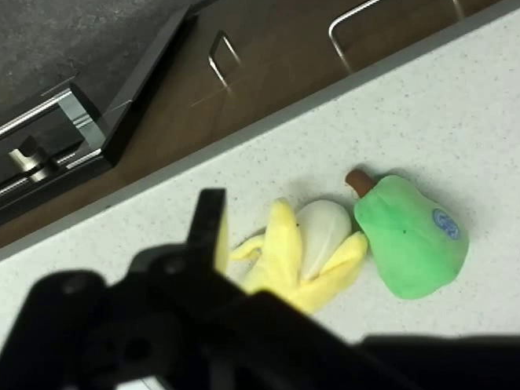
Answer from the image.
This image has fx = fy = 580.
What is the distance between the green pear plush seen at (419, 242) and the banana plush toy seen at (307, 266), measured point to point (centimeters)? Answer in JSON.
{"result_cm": 7.7}
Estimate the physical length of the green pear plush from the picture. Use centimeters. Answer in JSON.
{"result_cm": 8.1}
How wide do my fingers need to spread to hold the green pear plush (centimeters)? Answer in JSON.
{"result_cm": 5.6}
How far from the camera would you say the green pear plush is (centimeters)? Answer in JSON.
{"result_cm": 38.1}
